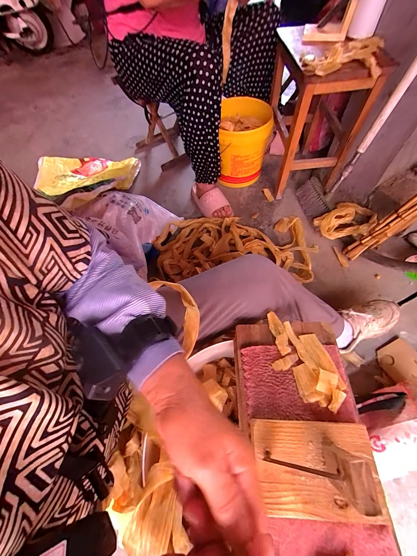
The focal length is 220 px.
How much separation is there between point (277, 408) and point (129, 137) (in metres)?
1.405

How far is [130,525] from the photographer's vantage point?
263 millimetres

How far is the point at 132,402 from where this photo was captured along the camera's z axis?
40.8 centimetres

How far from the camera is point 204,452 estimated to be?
0.162 meters

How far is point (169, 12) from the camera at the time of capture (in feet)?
2.083

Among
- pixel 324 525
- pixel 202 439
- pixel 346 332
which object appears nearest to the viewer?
pixel 202 439

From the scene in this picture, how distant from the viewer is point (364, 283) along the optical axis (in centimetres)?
74.2

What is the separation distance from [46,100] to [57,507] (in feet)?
6.745

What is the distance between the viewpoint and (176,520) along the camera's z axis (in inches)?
10.65

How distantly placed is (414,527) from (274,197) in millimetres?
996

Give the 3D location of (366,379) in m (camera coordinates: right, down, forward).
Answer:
(0.429, 0.275, 0.609)

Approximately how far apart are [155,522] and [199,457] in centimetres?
19.7

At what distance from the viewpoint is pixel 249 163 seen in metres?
0.899

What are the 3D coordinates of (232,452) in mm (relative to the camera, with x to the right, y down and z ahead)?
(18, 134, 173)

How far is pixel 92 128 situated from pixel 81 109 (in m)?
0.195

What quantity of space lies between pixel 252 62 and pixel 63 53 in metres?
1.913

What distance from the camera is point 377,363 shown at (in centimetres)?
61.8

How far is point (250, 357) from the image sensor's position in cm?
34.7

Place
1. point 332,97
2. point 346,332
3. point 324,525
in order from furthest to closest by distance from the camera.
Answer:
1. point 332,97
2. point 346,332
3. point 324,525

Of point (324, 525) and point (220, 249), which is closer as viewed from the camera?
point (324, 525)

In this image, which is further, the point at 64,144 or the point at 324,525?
the point at 64,144

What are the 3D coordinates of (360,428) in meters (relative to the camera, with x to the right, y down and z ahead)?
(0.190, 0.188, 0.281)

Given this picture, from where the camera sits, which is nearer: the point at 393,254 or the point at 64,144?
the point at 393,254
